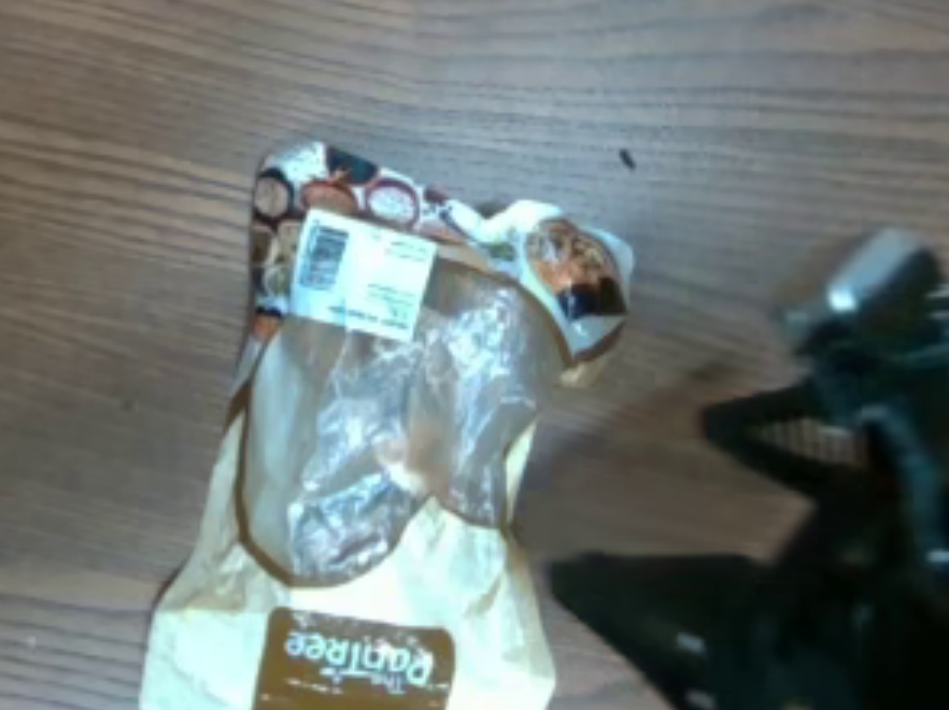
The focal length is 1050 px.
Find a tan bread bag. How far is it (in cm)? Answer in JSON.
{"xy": [350, 643], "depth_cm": 37.4}
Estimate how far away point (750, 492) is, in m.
0.421
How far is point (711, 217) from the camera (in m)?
0.421
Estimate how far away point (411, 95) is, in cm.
41.0
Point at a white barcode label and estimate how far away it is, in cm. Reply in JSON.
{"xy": [363, 263], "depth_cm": 38.1}
